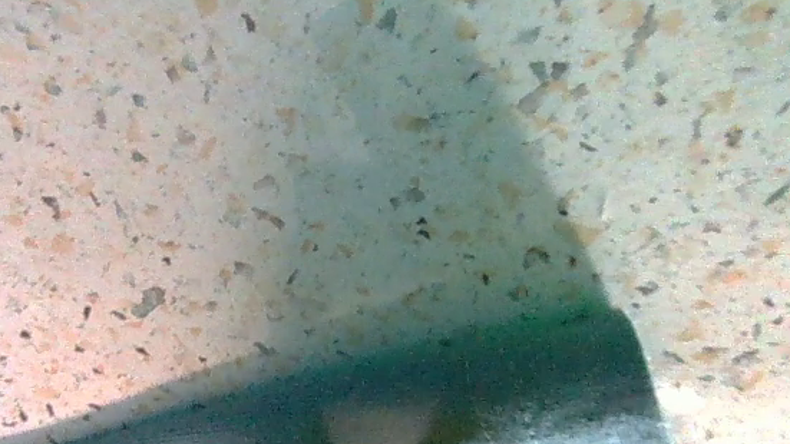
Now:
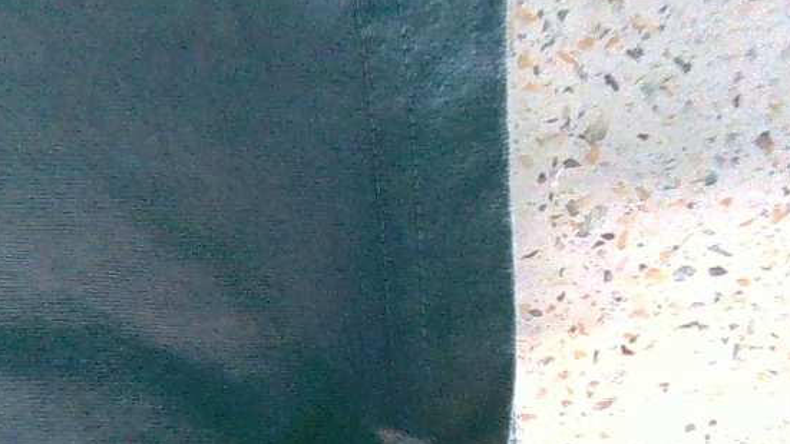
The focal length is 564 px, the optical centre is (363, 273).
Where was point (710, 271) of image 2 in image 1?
out of view
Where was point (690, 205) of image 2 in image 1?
out of view
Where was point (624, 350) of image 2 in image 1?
out of view
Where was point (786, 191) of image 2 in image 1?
out of view
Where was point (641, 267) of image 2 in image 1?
out of view
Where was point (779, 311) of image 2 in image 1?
out of view
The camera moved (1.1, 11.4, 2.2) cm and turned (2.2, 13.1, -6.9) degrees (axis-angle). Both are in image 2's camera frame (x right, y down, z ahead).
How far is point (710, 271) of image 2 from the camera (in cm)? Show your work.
Same point in image 1: out of view, so can't triangulate
Estimated depth: about 10.5 cm
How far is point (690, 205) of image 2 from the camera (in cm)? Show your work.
Same point in image 1: out of view, so can't triangulate
Estimated depth: about 10.1 cm
